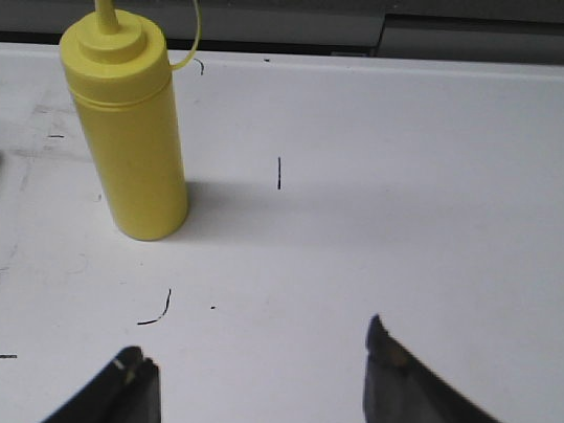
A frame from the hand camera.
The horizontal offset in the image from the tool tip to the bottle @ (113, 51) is 7.8 centimetres to the left.
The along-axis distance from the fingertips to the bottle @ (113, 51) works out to 20.0 centimetres.
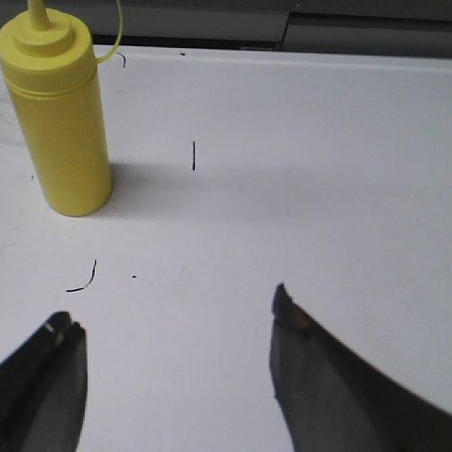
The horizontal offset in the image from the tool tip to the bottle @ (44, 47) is 7.8 centimetres to the left.
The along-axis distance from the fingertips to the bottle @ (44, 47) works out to 20.1 centimetres.
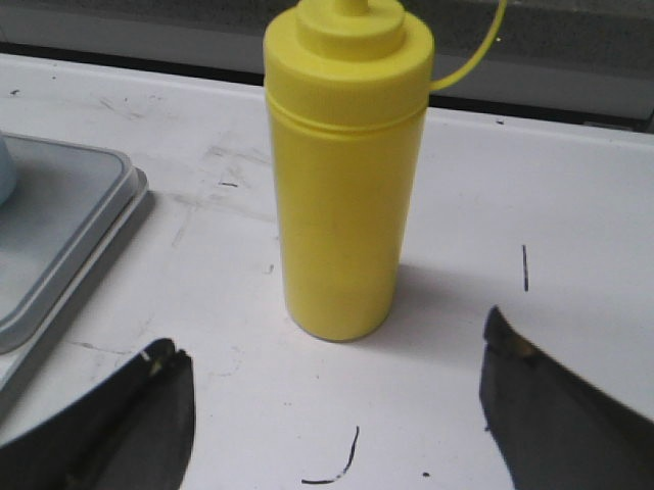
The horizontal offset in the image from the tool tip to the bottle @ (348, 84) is 0.4 centimetres to the right.
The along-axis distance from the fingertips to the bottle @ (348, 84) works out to 6.9 centimetres.
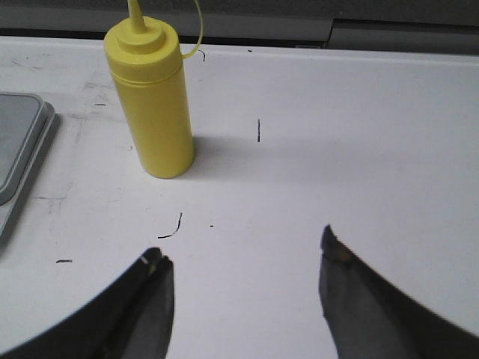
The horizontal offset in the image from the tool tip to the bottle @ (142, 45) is 7.7 centimetres to the left.
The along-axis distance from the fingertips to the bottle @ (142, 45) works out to 20.2 centimetres.
